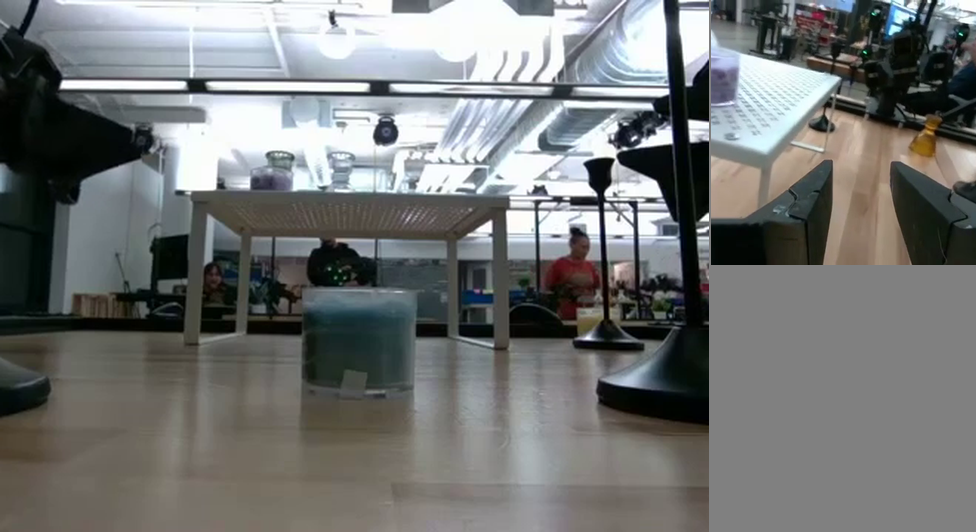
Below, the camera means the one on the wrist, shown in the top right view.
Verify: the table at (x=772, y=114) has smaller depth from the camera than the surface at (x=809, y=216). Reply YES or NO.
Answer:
NO
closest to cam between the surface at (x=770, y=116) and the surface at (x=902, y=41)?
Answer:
the surface at (x=770, y=116)
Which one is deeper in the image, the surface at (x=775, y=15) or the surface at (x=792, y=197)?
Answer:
the surface at (x=775, y=15)
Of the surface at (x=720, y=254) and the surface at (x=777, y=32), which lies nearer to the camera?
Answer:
the surface at (x=720, y=254)
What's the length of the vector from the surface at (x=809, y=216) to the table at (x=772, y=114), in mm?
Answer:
179 mm
